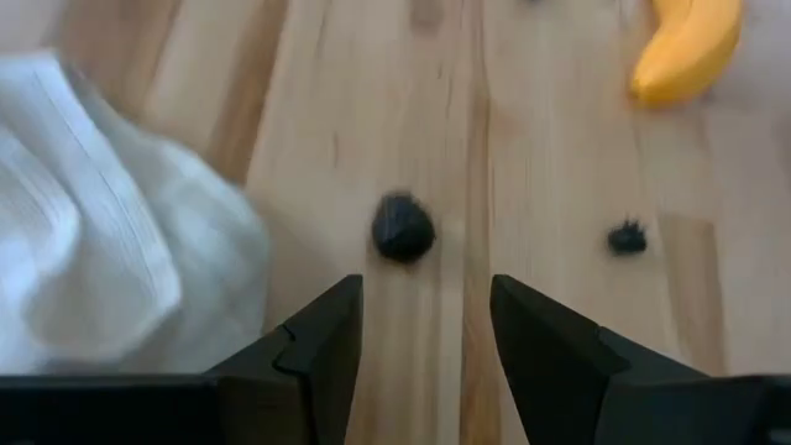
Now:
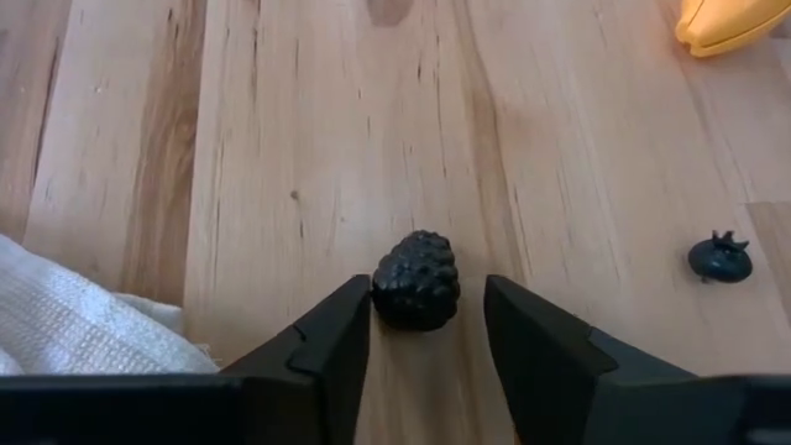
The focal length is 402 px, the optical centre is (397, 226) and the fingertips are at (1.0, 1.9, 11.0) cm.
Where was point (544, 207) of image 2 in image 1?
[512, 188]
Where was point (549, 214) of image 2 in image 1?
[515, 192]
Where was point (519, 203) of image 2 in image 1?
[494, 183]
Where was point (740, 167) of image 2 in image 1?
[658, 183]
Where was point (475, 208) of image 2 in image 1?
[462, 183]
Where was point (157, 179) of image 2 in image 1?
[238, 106]
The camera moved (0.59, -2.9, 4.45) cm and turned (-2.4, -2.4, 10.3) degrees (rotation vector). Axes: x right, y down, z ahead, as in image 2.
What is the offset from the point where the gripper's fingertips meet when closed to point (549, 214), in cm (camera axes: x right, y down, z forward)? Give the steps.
Same point in image 1: (515, 192)
Lens distortion: small
Without the rotation = (515, 192) rotated by (2.4, 2.4, -10.3) degrees = (524, 152)
Shift in y = 152 - 214 = -62 px
Pixels from centre = 152 - 226 = -74 px
Depth = (focal length · move down - pixels from centre · move ahead) / shift = (402 · (-2.9) - (-74) · 4.45) / (-62) = (-1165.8 - (-329.3)) / (-62) = -836.5 / (-62) = 13.5 cm
Right of the camera = (x - centre x) · depth / focal length = (549 - 397) · 13.5 / 402 = 5.1 cm
Down from the camera = (y - centre y) · depth / focal length = (214 - 226) · 13.5 / 402 = -0.4 cm
From the fingertips = (right, down, depth) - fingertips = (5.1, -0.4, 13.5) - (1.0, 1.9, 11.0) = (4.1, -2.3, 2.5) cm
If I closed now, would that point be between the fingertips? no
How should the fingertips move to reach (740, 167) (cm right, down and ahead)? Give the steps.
Same point in image 1: (658, 183)
Lens distortion: small
Without the rotation = (658, 183) rotated by (2.4, 2.4, -10.3) degrees = (671, 115)
Shift in x = 671 - 740 = -69 px
Pixels from centre = 671 - 397 = 274 px
Depth = (focal length · move right - pixels from centre · move ahead) / shift = (402 · 0.59 - 274 · 4.45) / (-69) = (237.18 - 1219.3) / (-69) = -982.12 / (-69) = 14.2 cm
Right of the camera ≈ 12.3 cm
Down from the camera ≈ -2.1 cm
From the fingertips = (right, down, depth) - fingertips = (12.3, -2.1, 14.2) - (1.0, 1.9, 11.0) = (11.3, -4.0, 3.2) cm
If I closed now, would that point be between the fingertips? no
